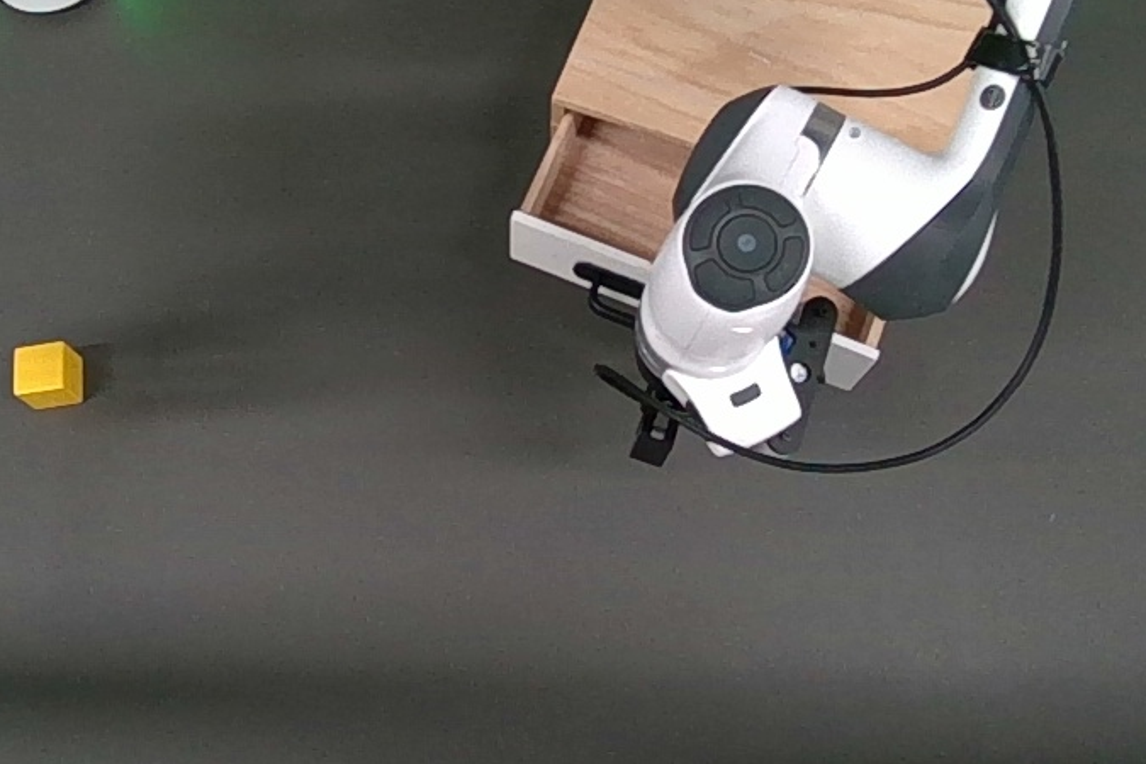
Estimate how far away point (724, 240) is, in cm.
59.6
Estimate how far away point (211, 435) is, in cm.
108.4
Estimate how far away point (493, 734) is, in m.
0.981
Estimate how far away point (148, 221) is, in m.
1.169
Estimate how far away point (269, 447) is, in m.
1.078
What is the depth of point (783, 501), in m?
1.036
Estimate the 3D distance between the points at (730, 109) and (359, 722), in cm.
63.7
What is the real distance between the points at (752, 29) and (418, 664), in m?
0.640
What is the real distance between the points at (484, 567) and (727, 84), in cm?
48.8
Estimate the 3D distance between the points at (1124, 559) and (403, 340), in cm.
70.1
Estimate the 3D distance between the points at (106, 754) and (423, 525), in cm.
34.5
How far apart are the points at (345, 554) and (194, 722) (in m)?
0.197
